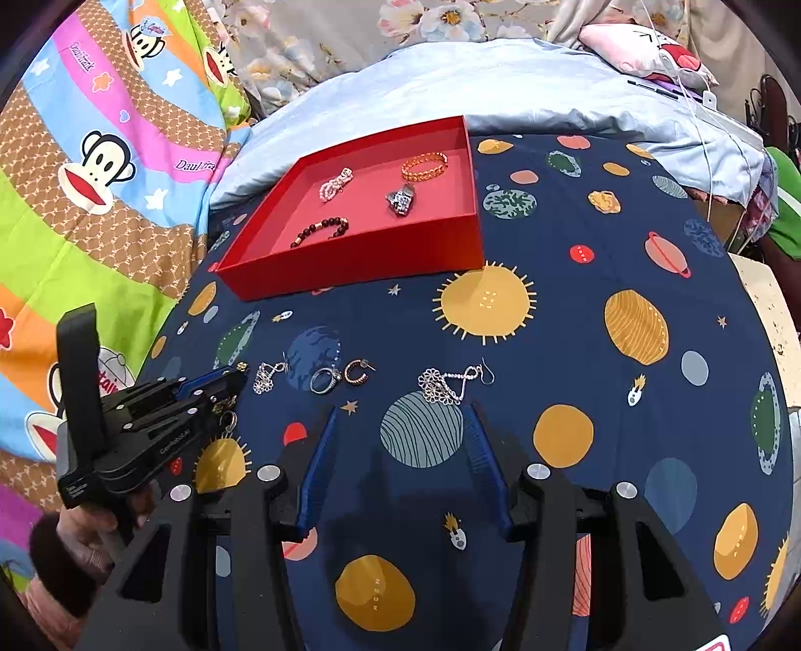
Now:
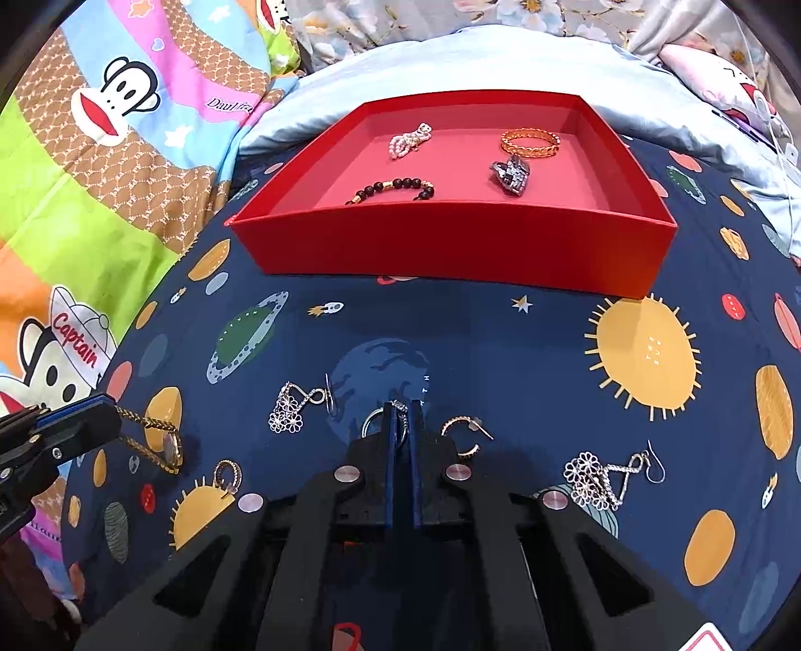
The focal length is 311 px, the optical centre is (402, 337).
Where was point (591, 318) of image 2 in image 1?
[439, 288]
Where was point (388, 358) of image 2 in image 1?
[318, 337]
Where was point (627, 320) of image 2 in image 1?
[468, 284]
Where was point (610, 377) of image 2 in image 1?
[449, 322]
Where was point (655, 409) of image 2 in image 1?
[486, 337]
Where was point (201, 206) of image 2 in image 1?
[186, 258]
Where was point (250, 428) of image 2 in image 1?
[243, 394]
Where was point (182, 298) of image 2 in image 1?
[186, 329]
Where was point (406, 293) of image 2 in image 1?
[328, 298]
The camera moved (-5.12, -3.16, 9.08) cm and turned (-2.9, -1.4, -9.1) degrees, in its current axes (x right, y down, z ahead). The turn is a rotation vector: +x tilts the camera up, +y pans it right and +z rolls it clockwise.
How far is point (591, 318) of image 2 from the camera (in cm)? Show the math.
Match in image 1: (439, 288)
Lens distortion: too large to triangulate
Depth by eye ≈ 12.9 cm
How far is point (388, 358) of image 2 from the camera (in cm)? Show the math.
Match in image 1: (318, 337)
Lens distortion: small
Without the rotation = (318, 337) rotated by (2.9, 1.4, 9.1) degrees = (328, 309)
Shift in x = 328 − 388 = -60 px
Pixels from centre = 328 − 402 = -74 px
Depth = (focal length × move right − pixels from centre × move ahead) ÷ shift = (311 × (-5.12) − (-74) × 9.08) ÷ (-60) = (-1592.32 − (-671.92)) ÷ (-60) = -920.4 ÷ (-60) = 15.3 cm
